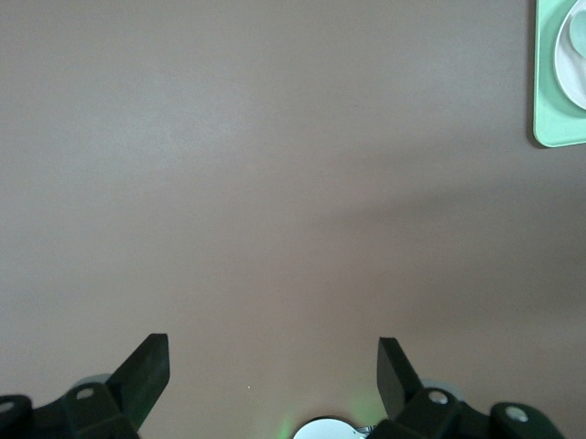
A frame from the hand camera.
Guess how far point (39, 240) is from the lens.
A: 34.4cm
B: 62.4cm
B
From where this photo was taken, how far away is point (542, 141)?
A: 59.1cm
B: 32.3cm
A
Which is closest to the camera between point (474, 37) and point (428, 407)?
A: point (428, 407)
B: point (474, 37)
A
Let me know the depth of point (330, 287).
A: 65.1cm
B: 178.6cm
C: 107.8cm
A
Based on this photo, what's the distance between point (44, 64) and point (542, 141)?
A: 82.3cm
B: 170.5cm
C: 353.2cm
A
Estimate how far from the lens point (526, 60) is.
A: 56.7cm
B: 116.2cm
A
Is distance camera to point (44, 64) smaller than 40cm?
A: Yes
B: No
B
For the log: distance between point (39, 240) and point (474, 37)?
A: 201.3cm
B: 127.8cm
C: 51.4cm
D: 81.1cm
D
